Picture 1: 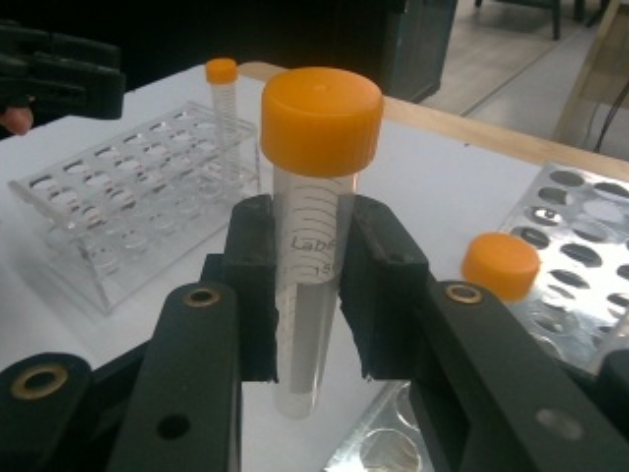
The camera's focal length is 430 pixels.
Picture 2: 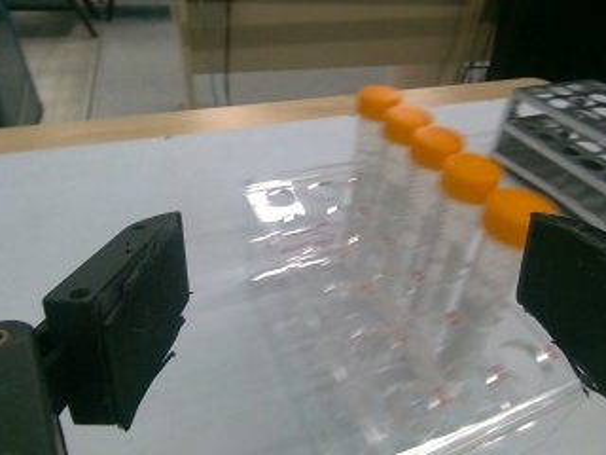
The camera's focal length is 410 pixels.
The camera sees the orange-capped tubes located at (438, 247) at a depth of 0.166 metres.
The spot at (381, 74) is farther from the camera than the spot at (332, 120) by 2.020 metres.
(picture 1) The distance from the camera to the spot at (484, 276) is 0.133 metres.
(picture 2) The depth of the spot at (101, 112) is 1.995 metres.
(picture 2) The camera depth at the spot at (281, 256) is 0.181 metres.
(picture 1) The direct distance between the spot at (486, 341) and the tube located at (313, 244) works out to 0.033 metres.
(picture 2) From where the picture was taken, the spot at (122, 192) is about 0.326 metres away.
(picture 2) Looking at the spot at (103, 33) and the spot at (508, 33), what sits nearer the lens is the spot at (508, 33).
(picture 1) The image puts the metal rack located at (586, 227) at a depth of 0.234 metres.
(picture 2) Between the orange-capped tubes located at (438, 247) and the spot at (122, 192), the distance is 0.256 metres.
